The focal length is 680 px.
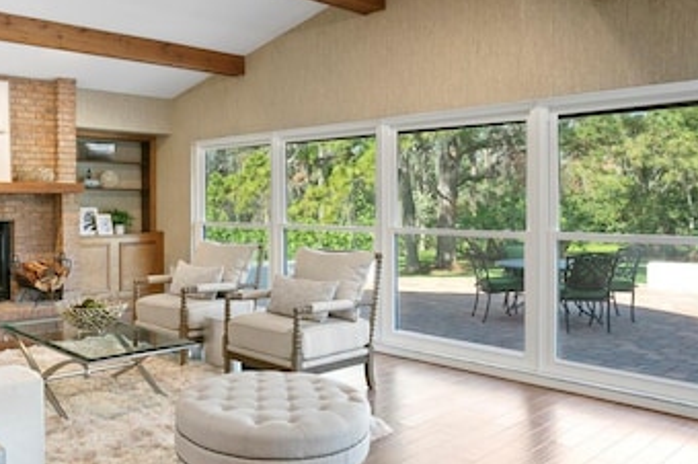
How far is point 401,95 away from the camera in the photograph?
221 inches

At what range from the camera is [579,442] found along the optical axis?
12.7ft

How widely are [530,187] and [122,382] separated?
3.15m

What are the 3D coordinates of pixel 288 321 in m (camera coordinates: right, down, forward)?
(-0.42, 0.58, 4.49)

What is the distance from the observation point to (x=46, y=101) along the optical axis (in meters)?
6.58

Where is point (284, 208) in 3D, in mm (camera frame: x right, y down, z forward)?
(-673, -244, 6788)

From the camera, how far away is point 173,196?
787 cm

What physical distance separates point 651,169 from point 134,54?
429 centimetres

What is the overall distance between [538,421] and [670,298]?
121 centimetres

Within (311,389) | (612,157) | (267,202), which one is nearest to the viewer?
(311,389)

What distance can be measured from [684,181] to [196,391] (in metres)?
3.26

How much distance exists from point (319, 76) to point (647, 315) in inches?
128

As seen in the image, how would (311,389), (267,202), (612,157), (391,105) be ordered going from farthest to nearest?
1. (267,202)
2. (391,105)
3. (612,157)
4. (311,389)

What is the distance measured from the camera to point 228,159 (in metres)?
7.34

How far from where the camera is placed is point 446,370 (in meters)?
5.34

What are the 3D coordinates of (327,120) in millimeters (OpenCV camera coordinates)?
(-218, -1026, 6166)

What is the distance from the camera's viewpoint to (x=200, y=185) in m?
7.61

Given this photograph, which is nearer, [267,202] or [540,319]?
[540,319]

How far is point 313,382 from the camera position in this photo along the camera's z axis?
3.24 metres

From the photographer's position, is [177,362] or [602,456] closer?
[602,456]

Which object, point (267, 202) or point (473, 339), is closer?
point (473, 339)

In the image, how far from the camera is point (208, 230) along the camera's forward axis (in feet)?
24.8

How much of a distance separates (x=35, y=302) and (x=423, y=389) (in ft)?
13.0
